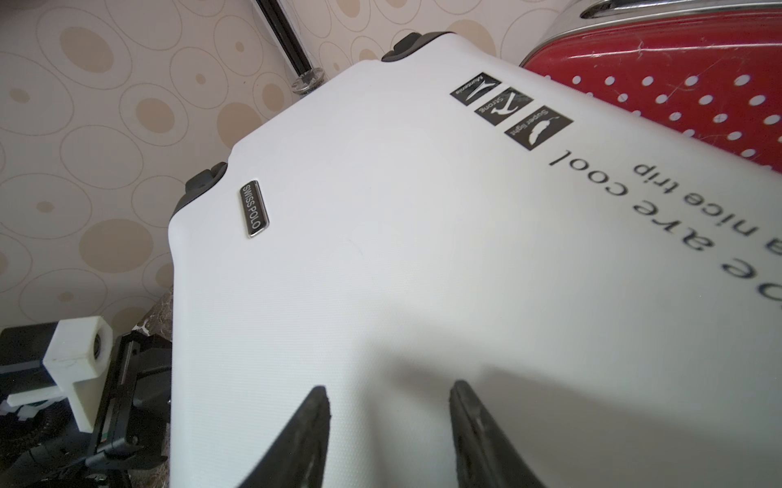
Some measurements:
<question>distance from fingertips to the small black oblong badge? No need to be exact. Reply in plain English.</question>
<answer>The gap is 150 mm.</answer>
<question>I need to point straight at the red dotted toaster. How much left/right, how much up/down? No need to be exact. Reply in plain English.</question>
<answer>Go 204 mm to the right and 108 mm up.</answer>
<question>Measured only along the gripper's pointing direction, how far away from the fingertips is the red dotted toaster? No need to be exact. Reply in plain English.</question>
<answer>The red dotted toaster is 163 mm ahead.</answer>
